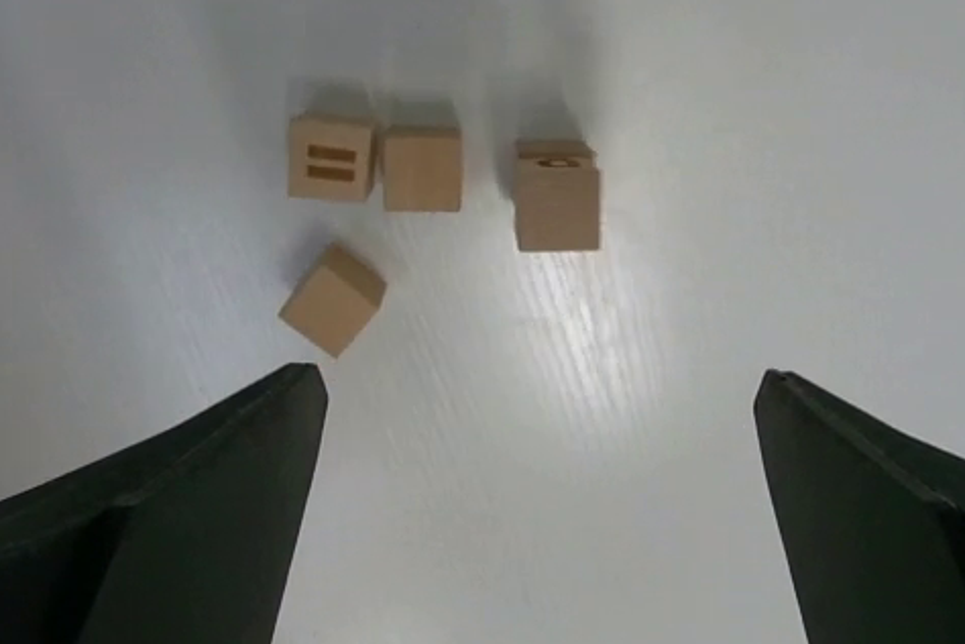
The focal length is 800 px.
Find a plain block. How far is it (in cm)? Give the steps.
Position in the image: (422, 168)
Edge pixels: (421, 127), (421, 210)
Span in pixels = 210 - 127 = 83 px
True span ≈ 3.2 cm
Depth = focal length × true span / span in pixels = 800 × 3.2 / 83 = 30.8 cm
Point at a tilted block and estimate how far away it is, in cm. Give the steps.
Position in the image: (332, 302)
Edge pixels: (308, 338), (363, 262)
Span in pixels = √((363 - 308)² + (338 - 262)²) = 94 px
True span ≈ 3.9 cm
Depth = focal length × true span / span in pixels = 800 × 3.9 / 94 = 33.2 cm
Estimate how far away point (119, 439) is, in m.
0.359
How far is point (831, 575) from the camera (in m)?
0.113
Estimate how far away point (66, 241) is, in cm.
33.1
